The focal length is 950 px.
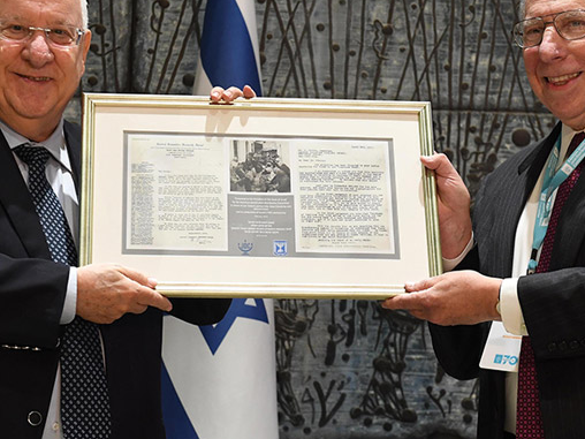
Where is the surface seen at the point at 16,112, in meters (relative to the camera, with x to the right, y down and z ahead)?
(-0.68, -0.26, 2.33)

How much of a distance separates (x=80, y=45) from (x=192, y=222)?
1.91 ft

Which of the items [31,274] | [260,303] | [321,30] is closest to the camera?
[31,274]

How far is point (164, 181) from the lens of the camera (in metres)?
2.30

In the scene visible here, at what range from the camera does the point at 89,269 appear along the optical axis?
2.10 m

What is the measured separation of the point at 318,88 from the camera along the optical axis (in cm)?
389

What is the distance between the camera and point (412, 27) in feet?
13.0

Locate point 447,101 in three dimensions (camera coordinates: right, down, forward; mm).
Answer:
(646, -490, 3958)

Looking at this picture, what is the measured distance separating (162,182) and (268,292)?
0.37 metres

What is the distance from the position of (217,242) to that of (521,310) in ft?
2.39

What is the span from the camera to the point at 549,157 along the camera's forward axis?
2642mm

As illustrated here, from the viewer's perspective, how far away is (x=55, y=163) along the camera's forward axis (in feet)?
7.95

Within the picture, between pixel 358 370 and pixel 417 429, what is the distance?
33 centimetres

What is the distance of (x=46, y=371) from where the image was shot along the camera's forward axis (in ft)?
6.87

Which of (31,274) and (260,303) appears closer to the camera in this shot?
(31,274)

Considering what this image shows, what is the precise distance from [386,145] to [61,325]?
92 cm

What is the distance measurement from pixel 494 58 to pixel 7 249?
8.13ft

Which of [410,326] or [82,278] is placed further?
[410,326]

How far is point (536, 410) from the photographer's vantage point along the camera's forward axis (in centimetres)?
230

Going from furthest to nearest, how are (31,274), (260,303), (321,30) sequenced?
(321,30) → (260,303) → (31,274)

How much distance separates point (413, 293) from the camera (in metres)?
2.27

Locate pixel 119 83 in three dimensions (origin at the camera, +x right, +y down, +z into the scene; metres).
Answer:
(-0.70, -0.55, 3.80)
